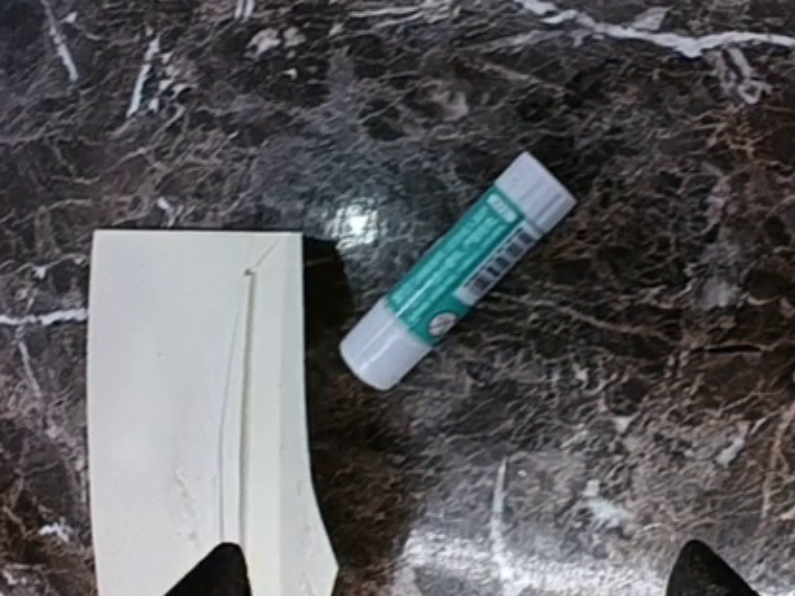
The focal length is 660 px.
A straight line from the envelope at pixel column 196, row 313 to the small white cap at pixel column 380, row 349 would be 3.7 in long.
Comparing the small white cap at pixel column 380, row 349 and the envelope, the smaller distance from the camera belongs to the small white cap.
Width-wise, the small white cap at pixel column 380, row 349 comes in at 0.9 in.
